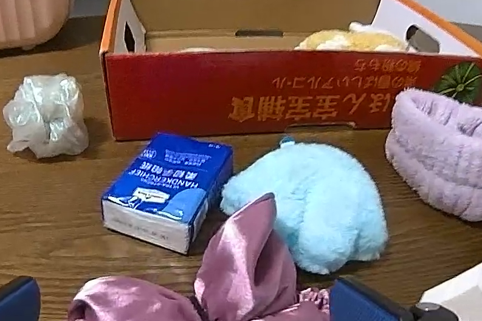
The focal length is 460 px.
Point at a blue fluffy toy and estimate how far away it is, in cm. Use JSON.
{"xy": [310, 212], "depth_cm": 22.9}
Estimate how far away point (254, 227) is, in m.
0.182
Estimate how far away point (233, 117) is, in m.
0.332
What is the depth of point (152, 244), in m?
0.253
